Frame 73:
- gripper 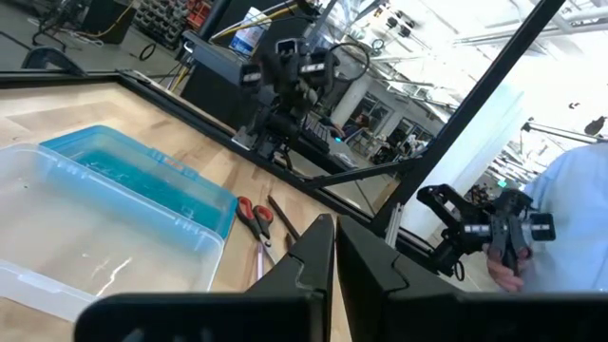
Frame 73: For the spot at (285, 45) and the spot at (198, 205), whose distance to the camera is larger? spot at (285, 45)
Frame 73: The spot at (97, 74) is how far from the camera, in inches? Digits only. 24.1
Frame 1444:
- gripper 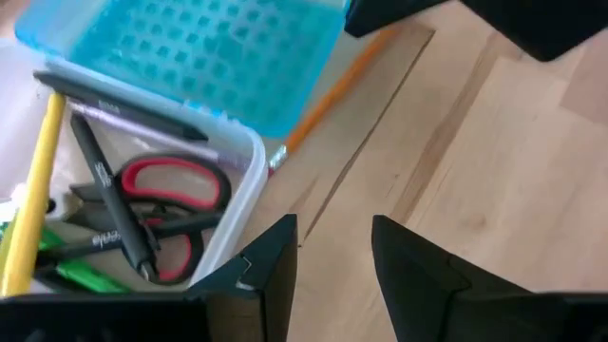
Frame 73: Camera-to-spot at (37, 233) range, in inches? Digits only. 10.1
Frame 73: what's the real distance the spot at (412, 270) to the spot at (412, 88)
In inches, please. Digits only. 174.1
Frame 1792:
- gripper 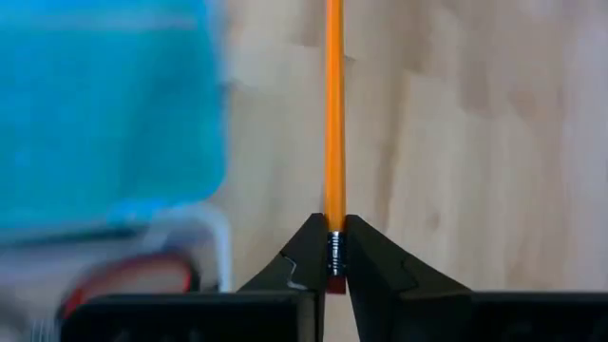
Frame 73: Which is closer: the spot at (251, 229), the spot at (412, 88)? spot at (251, 229)
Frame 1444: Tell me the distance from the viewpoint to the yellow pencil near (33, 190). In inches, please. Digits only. 7.1
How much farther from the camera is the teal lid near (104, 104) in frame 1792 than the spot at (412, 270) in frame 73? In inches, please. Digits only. 5.3
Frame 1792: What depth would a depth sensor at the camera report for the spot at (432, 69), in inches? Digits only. 9.5
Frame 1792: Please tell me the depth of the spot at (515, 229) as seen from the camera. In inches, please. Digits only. 8.8
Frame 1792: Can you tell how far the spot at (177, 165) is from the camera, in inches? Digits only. 7.8
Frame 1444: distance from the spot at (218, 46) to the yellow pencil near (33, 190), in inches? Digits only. 5.9
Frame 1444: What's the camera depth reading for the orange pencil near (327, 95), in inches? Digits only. 8.3
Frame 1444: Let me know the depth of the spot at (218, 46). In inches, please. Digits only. 9.0
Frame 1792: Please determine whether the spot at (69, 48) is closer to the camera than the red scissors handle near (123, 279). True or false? False.
